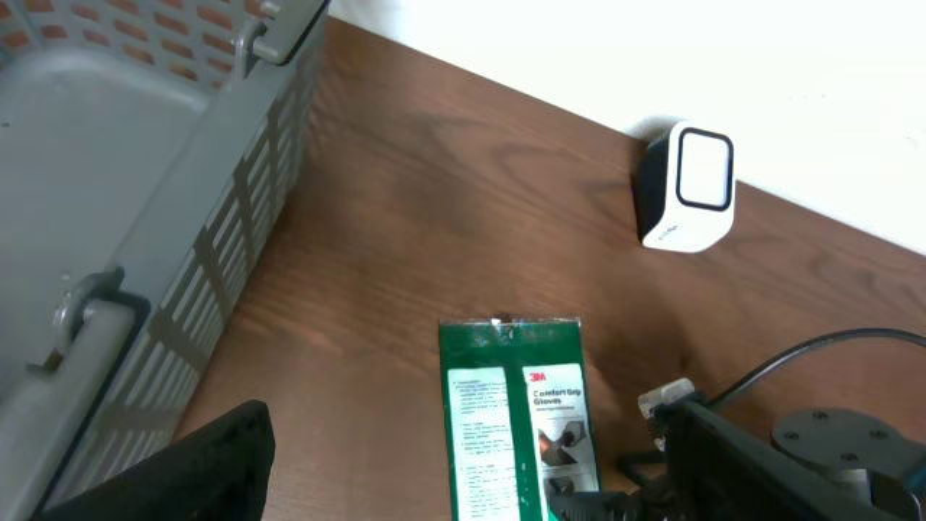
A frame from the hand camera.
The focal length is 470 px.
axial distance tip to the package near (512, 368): 27.8 cm.
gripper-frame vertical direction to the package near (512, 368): Down.
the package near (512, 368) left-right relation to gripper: Right.
